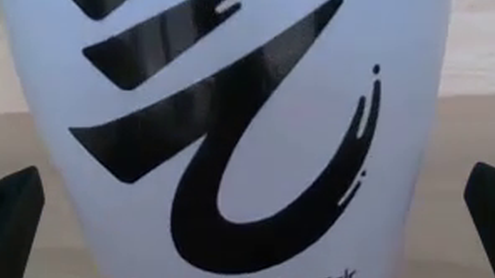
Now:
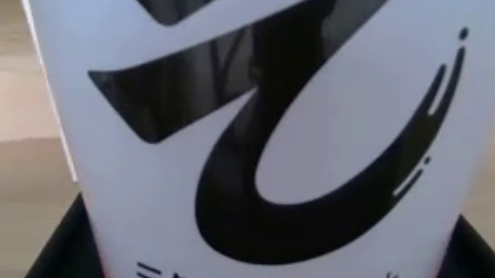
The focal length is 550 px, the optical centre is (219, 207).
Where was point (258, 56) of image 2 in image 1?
moved
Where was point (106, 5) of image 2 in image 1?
moved
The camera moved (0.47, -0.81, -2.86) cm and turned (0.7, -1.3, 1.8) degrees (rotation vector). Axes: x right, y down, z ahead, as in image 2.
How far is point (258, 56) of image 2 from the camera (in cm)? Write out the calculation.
Same point in image 1: it moved, so can't triangulate
Depth: about 5.7 cm
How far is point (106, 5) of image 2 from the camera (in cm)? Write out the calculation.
Same point in image 1: it moved, so can't triangulate
Depth: about 5.8 cm
